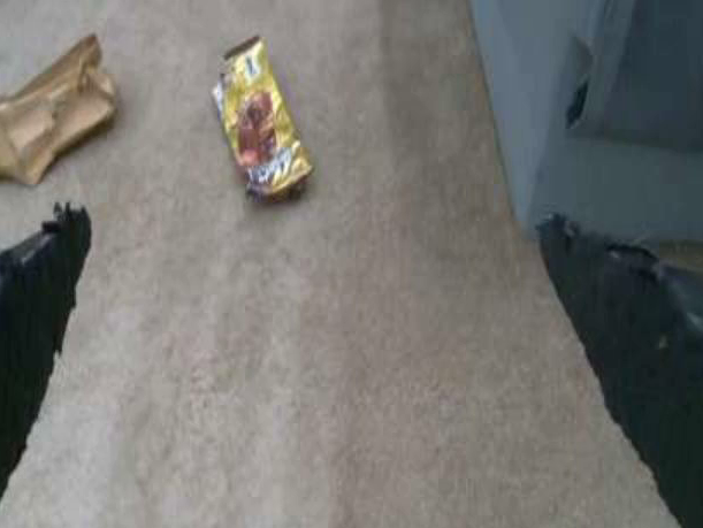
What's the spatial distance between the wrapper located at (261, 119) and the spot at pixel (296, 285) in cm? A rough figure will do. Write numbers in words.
Nineteen centimetres.
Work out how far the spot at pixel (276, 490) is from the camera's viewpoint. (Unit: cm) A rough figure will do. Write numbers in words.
Forty-three centimetres.
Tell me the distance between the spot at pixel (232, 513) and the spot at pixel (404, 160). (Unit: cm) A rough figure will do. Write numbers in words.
Thirty-three centimetres.
